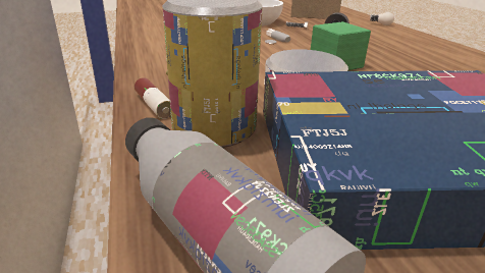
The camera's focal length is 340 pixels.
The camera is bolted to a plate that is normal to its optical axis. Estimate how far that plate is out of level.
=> roughly 58 degrees
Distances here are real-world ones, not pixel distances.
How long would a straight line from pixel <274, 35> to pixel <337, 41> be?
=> roughly 162 mm
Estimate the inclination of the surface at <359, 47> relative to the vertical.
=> roughly 0 degrees
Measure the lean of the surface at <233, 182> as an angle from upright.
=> roughly 87 degrees
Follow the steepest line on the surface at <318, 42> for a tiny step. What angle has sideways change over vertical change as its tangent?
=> roughly 0 degrees
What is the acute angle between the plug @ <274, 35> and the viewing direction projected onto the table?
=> roughly 32 degrees
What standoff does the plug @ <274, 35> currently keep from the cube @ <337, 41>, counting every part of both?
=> roughly 85 mm
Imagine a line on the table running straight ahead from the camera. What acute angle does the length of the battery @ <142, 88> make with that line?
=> roughly 34 degrees
